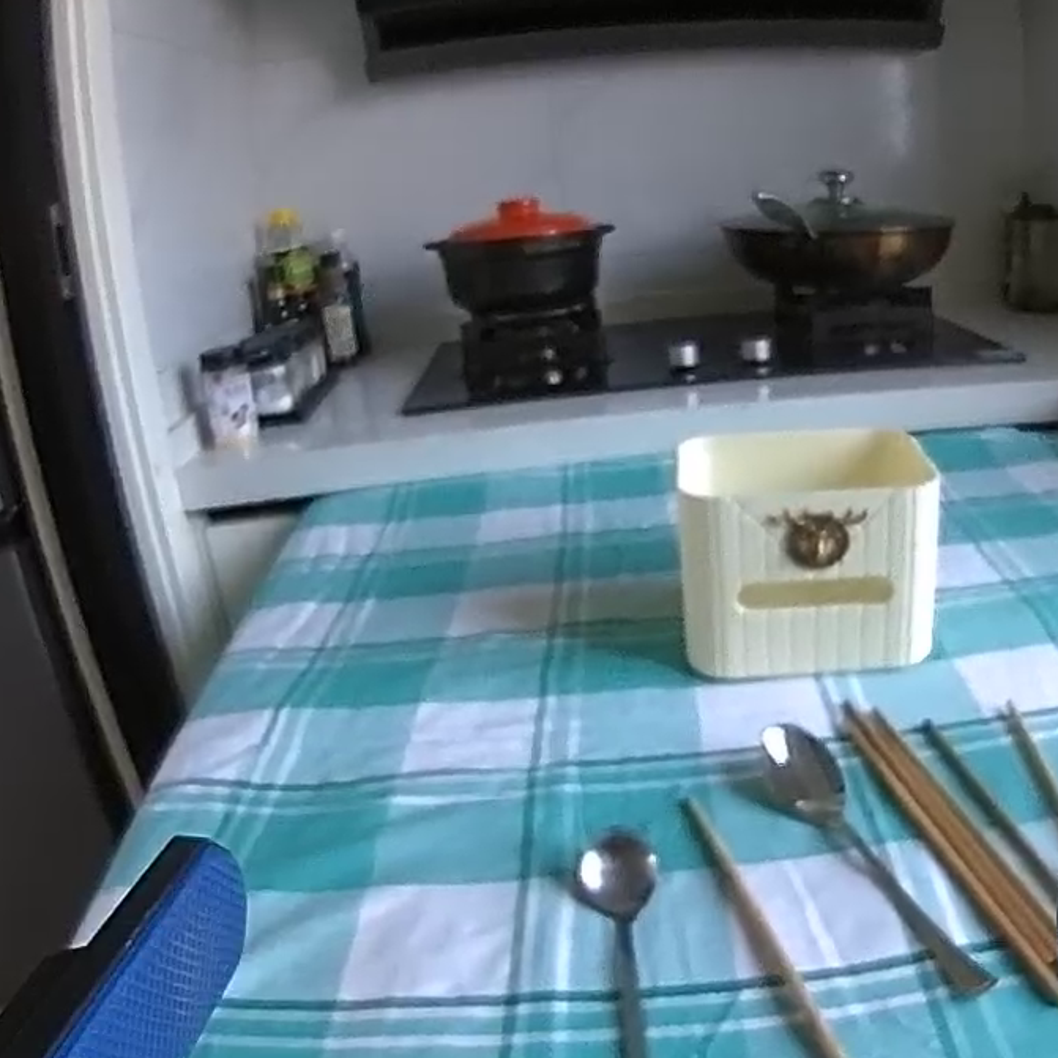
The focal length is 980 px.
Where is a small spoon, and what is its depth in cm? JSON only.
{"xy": [806, 782], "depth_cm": 49.0}
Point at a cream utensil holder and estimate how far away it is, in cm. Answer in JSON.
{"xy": [806, 533], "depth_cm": 57.1}
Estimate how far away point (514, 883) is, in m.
0.455
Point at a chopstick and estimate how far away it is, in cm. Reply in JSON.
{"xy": [806, 1017], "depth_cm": 36.1}
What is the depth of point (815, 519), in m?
0.568
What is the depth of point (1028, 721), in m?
0.542
